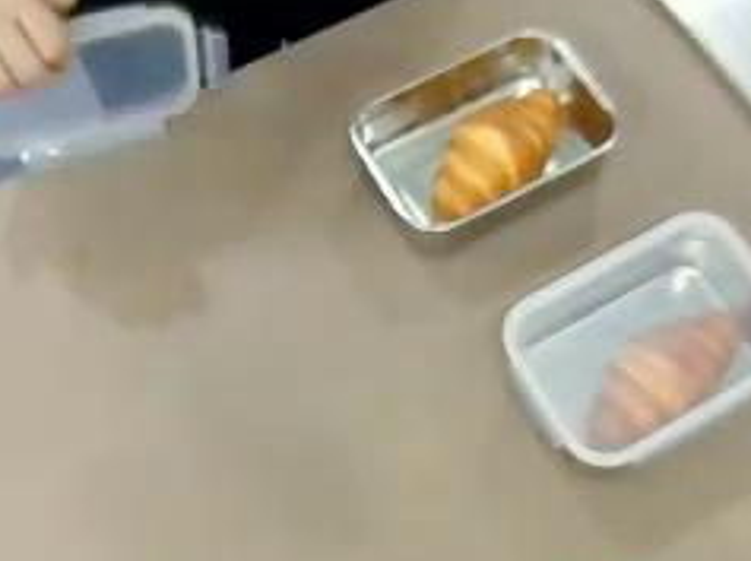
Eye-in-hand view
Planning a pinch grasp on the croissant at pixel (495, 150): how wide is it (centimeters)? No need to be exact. 6 cm.
